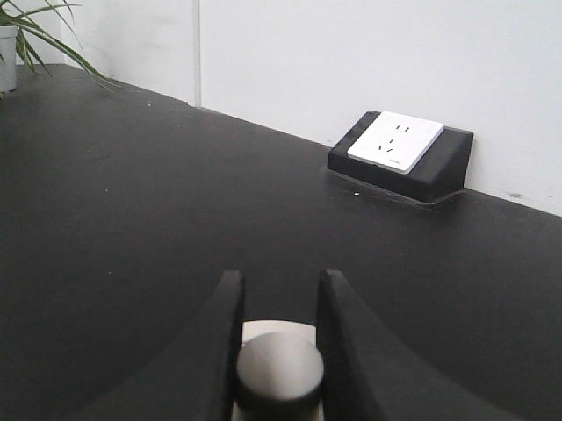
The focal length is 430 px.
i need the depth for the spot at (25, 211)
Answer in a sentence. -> The spot at (25, 211) sits about 40.6 cm away.
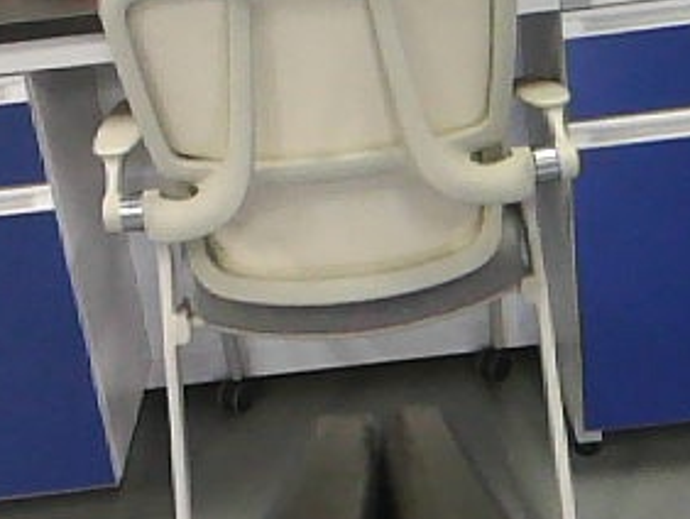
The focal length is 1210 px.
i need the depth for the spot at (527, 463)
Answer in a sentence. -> The spot at (527, 463) sits about 179.5 cm away.
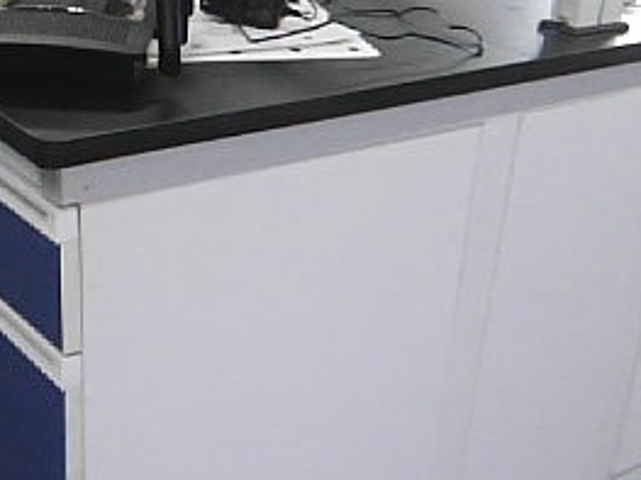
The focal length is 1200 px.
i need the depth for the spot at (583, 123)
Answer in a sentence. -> The spot at (583, 123) sits about 143.0 cm away.
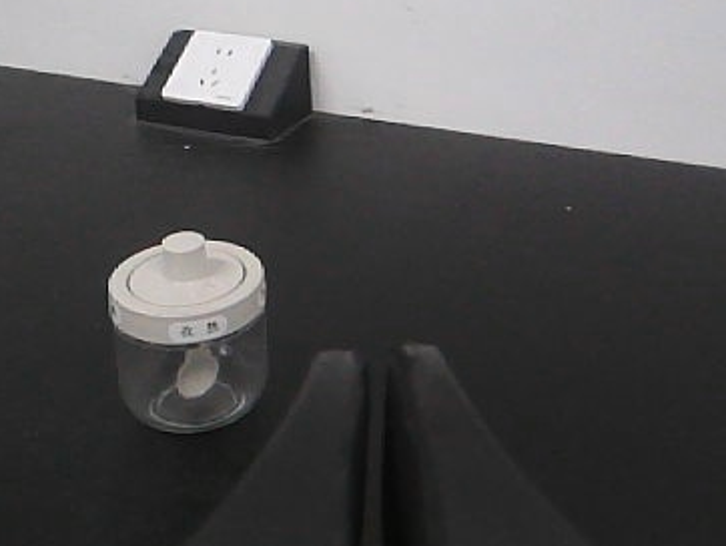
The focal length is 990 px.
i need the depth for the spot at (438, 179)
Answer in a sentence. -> The spot at (438, 179) sits about 81.4 cm away.
